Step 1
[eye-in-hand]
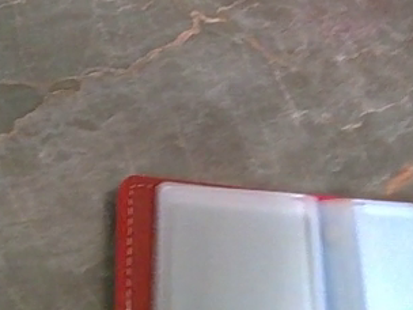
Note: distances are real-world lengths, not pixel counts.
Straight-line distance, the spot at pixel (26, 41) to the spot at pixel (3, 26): 0.8 centimetres.
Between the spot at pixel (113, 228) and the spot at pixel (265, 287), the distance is 5.1 centimetres.
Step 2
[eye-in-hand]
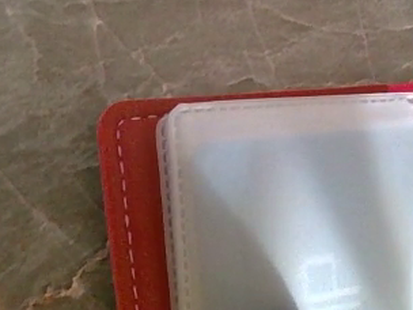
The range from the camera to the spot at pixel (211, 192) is 8.9 centimetres.
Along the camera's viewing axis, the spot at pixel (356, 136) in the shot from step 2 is 9.7 centimetres out.
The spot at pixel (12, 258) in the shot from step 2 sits 9.3 centimetres from the camera.
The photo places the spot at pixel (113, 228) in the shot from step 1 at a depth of 16.5 centimetres.
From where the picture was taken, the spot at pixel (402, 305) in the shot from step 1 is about 19.1 centimetres away.
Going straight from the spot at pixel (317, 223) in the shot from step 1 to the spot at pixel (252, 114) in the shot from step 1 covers 4.7 centimetres.
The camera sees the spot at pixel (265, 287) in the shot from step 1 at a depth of 16.7 centimetres.
